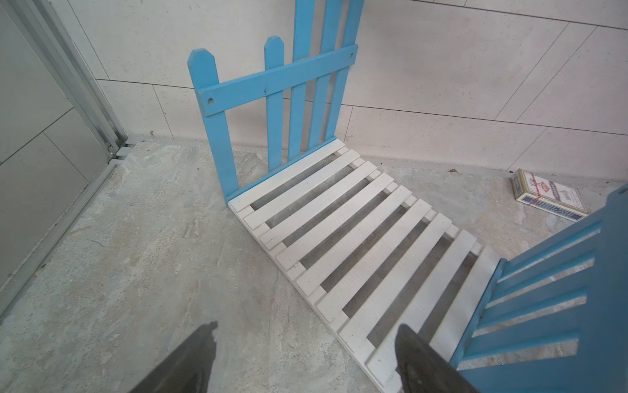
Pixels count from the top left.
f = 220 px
What's the camera's distance to the point at (287, 61)?
A. 29.9 centimeters
B. 64.8 centimeters
A. 29.9 centimeters
depth check: the point at (213, 285) vs the point at (460, 203), which is farther
A. the point at (460, 203)
B. the point at (213, 285)
A. the point at (460, 203)
please estimate depth for the point at (172, 202)
A. 63.0 centimeters
B. 136.0 centimeters
C. 293.8 centimeters
D. 29.1 centimeters
D. 29.1 centimeters
How far is the point at (305, 63) from me, looking through this camera?
A. 6.6 centimeters
B. 23.5 centimeters
C. 12.4 centimeters
D. 44.4 centimeters
B. 23.5 centimeters
How much distance lies between the point at (305, 63) and the point at (287, 61), point to point?
A. 1.8 centimeters
B. 8.1 centimeters
C. 3.8 centimeters
B. 8.1 centimeters
